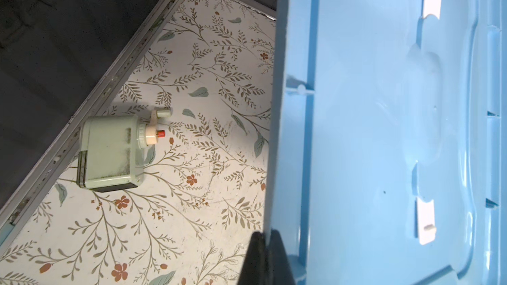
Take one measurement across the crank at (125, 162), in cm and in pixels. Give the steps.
Actual size: about 8.5 cm
Edges: (120, 115), (129, 188)
Size in the image = sqrt((129 - 120)^2 + (188 - 115)^2) = 74 px
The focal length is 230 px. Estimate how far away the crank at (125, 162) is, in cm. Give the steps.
Depth = focal length * actual size / size in the image = 230 * 8.5 / 74 = 26.4 cm
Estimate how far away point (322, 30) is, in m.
0.11
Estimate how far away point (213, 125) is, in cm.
37.1
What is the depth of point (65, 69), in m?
0.32
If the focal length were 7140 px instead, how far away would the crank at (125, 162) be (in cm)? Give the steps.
Depth = focal length * actual size / size in the image = 7140 * 8.5 / 74 = 820.1 cm
